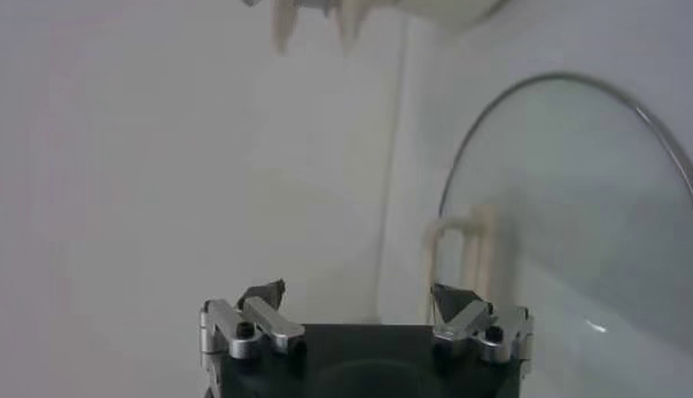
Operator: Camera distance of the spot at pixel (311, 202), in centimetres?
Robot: 63.7 centimetres.
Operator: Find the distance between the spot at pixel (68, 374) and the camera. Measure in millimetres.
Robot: 638 millimetres.
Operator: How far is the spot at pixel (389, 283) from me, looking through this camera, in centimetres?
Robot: 61.1 centimetres.
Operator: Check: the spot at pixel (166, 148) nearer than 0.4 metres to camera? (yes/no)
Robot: No.
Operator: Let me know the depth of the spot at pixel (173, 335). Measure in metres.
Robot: 0.650 metres.
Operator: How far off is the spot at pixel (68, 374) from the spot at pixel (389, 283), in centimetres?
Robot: 57.2 centimetres.
